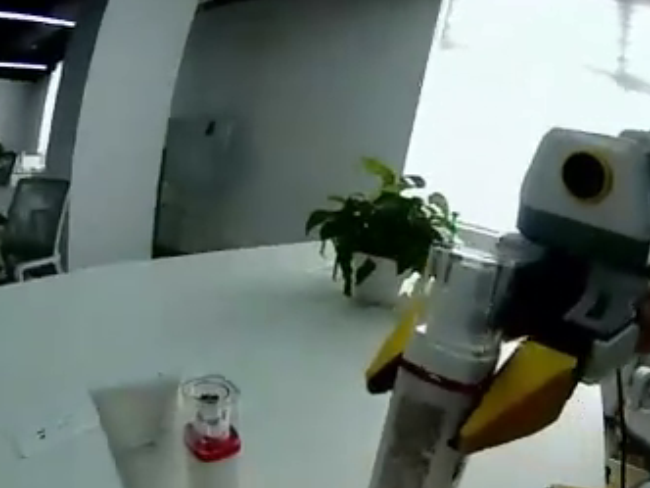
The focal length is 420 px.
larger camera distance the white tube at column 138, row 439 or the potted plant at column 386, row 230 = the potted plant
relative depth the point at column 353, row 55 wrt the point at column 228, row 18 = -0.64 m
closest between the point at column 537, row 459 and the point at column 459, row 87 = the point at column 537, row 459
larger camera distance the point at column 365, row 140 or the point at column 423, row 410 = the point at column 365, row 140
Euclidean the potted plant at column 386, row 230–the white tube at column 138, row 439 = 0.83 m
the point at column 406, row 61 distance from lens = 2.51 m
